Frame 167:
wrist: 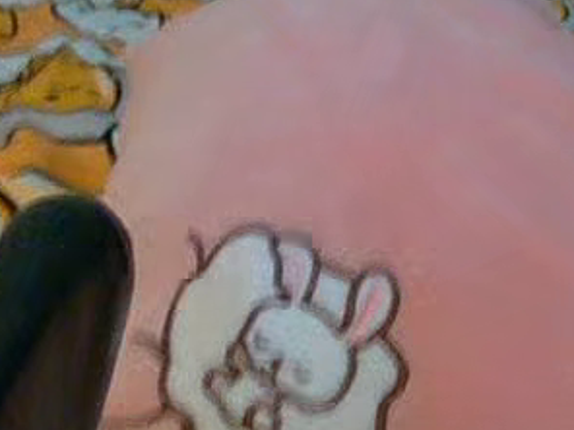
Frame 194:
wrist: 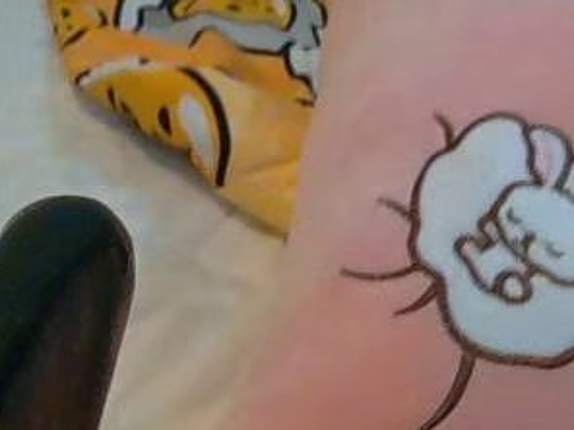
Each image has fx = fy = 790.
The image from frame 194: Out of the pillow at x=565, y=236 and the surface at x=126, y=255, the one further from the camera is the pillow at x=565, y=236.
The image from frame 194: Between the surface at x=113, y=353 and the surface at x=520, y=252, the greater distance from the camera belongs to the surface at x=520, y=252.
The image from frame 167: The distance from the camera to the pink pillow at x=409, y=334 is 21.7 cm.
